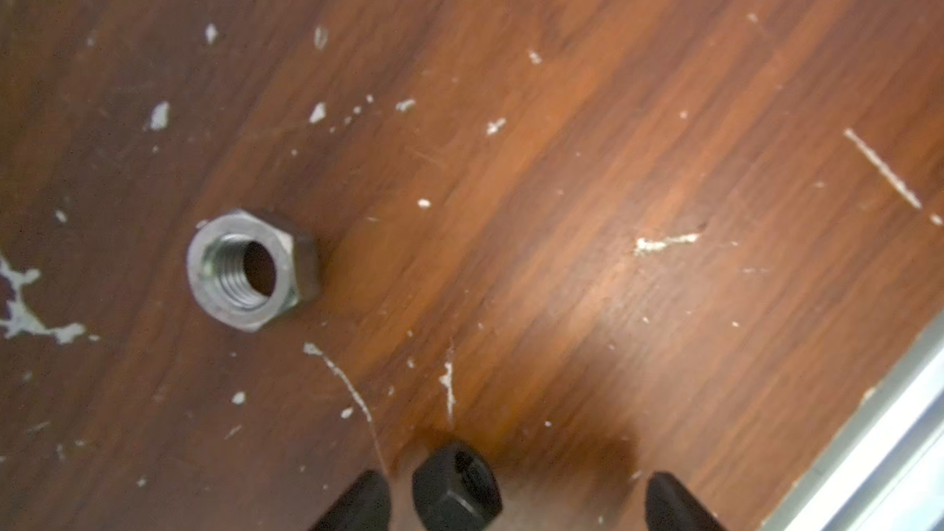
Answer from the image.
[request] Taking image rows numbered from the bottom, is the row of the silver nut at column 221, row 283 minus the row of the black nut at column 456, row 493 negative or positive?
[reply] Positive
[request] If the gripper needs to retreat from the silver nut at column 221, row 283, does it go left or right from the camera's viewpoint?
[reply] Right
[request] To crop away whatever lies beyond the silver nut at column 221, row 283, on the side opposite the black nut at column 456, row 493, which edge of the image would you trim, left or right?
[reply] Left
